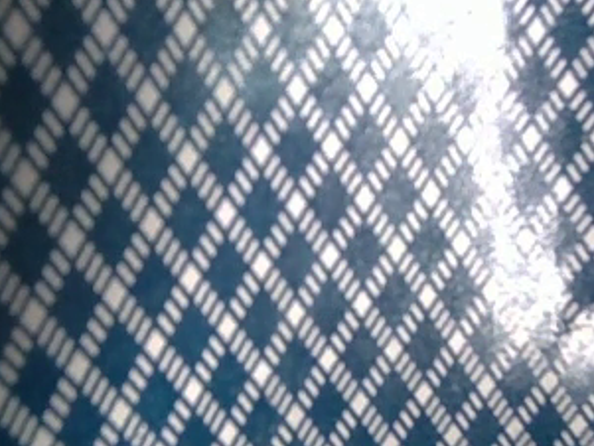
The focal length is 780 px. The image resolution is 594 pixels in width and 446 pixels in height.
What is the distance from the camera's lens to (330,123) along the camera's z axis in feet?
0.12

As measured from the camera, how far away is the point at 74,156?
0.110 ft

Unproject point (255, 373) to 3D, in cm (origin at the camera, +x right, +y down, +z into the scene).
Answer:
(-0.2, 0.8, 3.9)

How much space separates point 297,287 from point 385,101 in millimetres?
10

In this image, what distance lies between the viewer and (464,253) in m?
0.04

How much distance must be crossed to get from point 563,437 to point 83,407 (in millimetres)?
28

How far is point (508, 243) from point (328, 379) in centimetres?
1.2

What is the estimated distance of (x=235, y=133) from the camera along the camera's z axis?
1.42 inches

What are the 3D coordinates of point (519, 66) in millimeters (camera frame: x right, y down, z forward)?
(12, -8, 41)

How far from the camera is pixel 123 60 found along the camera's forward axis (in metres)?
0.03

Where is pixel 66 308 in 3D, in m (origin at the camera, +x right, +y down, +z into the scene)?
(-0.010, 0.004, 0.035)

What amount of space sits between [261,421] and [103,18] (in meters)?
0.02

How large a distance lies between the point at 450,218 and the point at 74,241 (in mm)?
19

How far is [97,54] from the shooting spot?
3.3 centimetres

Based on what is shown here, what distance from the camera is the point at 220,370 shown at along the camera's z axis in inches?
1.51

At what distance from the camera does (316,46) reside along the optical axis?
37 mm

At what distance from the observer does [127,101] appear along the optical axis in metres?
0.03
